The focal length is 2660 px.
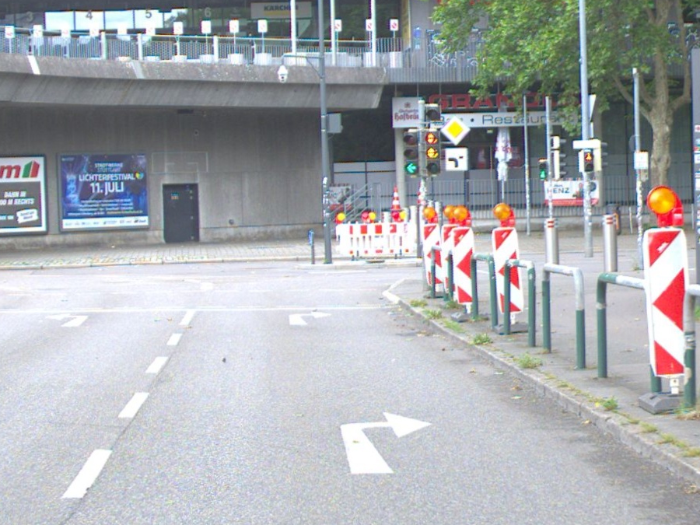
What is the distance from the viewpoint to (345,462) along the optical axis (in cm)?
1663

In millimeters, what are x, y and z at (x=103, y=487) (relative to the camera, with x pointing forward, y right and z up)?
(15163, -1395, -1264)

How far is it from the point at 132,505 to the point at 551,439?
4.68 m

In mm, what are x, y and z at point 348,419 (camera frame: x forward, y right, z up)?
(20206, -14, -1180)

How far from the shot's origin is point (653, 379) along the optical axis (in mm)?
22114

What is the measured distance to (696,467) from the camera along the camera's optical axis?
50.5 feet

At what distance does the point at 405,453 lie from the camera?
17.2 meters

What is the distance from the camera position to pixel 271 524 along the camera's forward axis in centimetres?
1340

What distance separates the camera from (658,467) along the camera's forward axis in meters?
16.0

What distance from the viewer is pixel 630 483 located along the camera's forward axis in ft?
49.7

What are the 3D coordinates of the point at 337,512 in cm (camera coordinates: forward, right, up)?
(1379, -6, -128)

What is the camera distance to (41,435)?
18.9 metres

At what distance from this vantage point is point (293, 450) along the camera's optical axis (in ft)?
57.4

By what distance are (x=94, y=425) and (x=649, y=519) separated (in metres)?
7.29

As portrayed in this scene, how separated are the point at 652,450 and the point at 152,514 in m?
4.38
